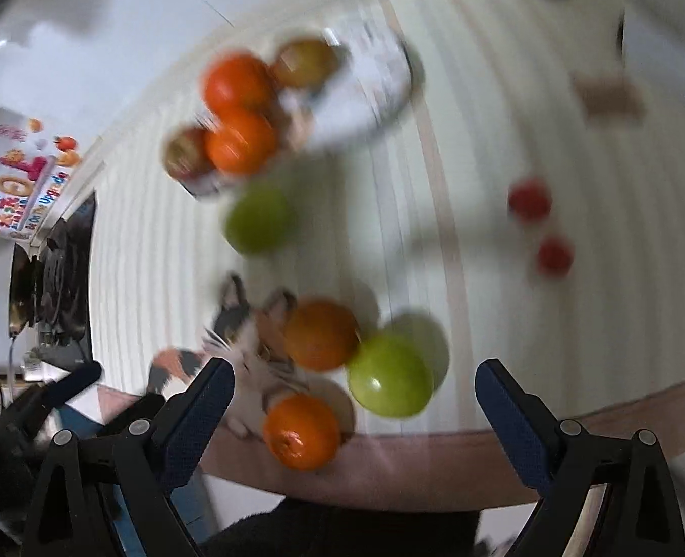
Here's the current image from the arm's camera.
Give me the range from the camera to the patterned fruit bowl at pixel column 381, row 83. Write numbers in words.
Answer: Twenty-four centimetres
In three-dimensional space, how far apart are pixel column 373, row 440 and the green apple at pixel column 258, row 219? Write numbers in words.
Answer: Twenty centimetres
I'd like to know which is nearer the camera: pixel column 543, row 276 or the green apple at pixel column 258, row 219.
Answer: Pixel column 543, row 276
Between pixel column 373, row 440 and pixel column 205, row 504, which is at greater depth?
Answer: Pixel column 205, row 504
